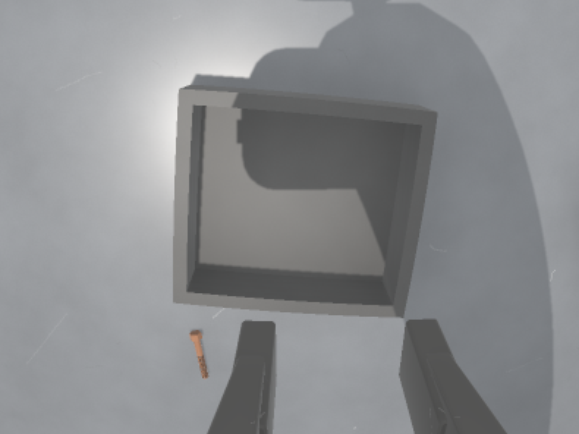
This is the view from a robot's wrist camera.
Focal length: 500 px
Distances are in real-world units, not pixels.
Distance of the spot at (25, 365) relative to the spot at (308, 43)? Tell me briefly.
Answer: Approximately 10.3in.
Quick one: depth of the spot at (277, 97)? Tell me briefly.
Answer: Roughly 8.3in from the viewpoint.
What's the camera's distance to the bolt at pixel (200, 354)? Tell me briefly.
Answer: About 11.0in.
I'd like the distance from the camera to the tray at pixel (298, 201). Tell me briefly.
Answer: Close to 10.0in.
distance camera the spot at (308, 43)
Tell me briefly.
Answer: 9.2in from the camera.
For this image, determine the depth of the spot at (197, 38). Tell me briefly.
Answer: Looks like 9.1in.
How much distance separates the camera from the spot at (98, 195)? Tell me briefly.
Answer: Estimated at 10.0in.
